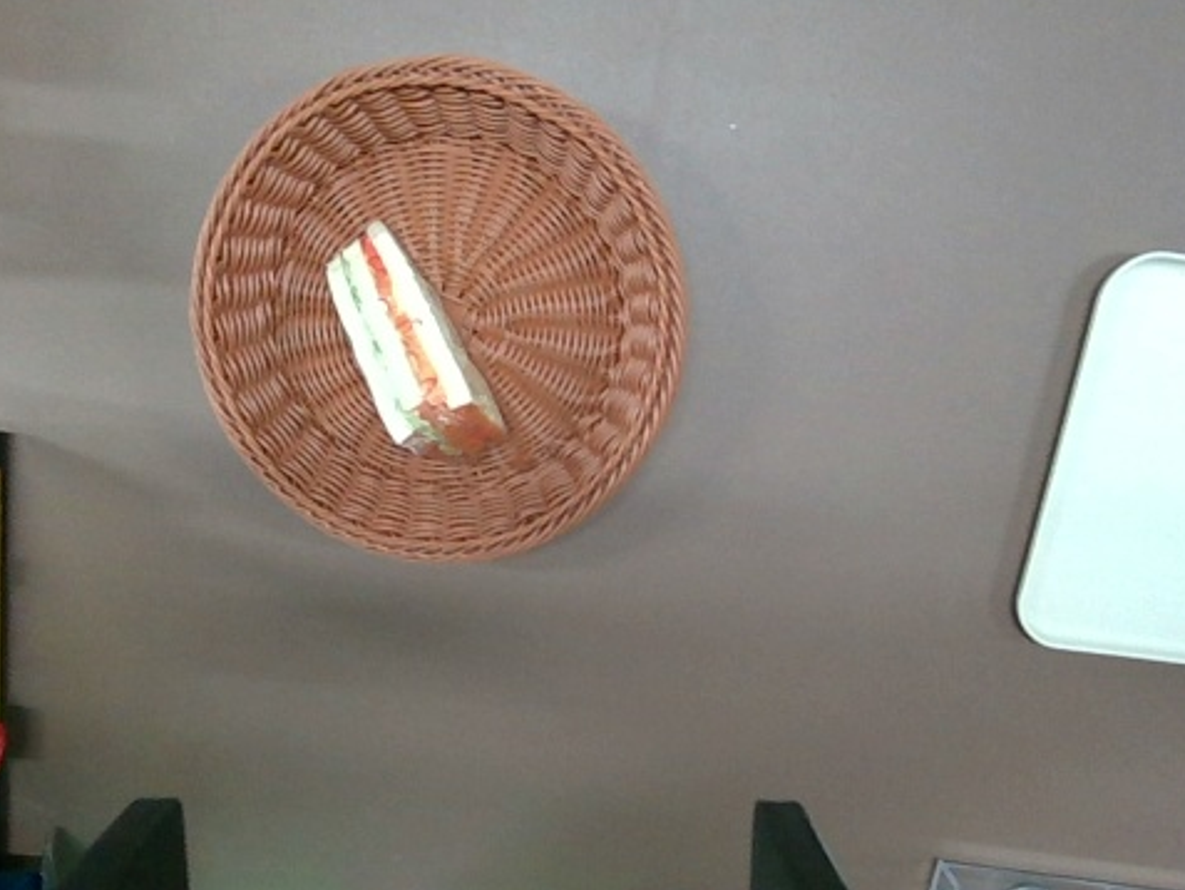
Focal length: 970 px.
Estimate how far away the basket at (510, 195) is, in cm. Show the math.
Real span ≈ 28.8 cm
Edges: (439, 58), (439, 558)
Apparent span = 558 − 58 = 500 px
Depth = focal length × real span / apparent span = 970 × 28.8 / 500 = 55.9 cm
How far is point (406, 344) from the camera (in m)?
0.528
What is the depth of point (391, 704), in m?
0.695
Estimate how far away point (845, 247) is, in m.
0.605
